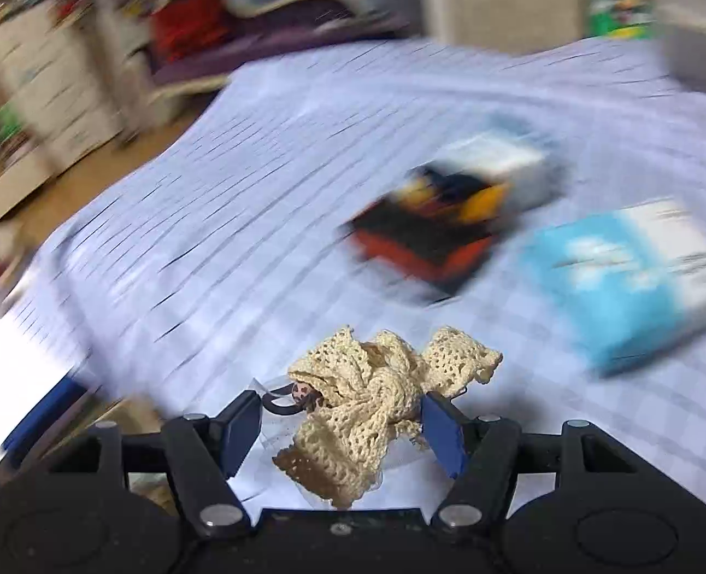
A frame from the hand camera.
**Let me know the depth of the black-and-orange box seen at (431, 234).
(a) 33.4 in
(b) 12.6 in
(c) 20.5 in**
(b) 12.6 in

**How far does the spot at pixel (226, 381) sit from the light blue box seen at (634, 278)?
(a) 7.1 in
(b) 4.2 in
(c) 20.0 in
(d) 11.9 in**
(d) 11.9 in

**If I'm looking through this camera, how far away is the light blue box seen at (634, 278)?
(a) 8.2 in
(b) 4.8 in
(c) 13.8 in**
(a) 8.2 in

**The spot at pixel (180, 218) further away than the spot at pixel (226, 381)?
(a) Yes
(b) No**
(a) Yes

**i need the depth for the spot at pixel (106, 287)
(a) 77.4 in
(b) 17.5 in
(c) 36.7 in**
(b) 17.5 in

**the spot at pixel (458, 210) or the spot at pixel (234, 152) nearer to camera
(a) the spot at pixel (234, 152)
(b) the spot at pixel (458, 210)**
(b) the spot at pixel (458, 210)

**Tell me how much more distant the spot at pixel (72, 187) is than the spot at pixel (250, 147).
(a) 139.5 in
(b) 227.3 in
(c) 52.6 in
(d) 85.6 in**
(c) 52.6 in

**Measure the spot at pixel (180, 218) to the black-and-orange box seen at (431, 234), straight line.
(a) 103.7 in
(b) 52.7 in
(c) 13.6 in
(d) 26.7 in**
(c) 13.6 in

